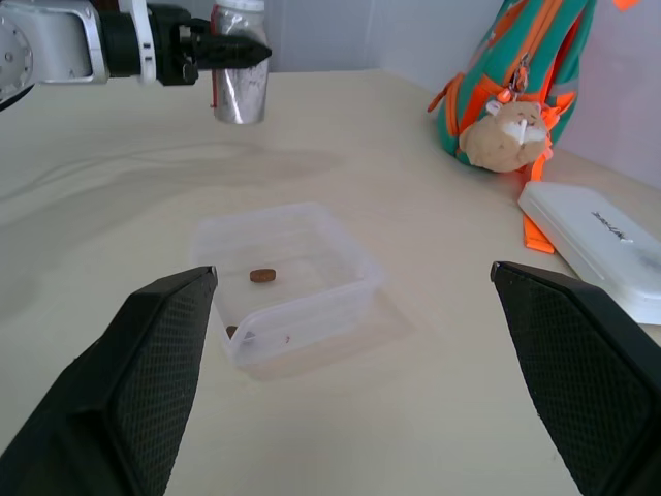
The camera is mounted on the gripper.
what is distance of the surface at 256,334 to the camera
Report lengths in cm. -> 22.6 centimetres
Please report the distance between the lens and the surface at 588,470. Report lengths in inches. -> 2.6 inches
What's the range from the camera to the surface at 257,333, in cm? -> 22.6 centimetres
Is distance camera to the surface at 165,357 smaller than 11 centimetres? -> yes
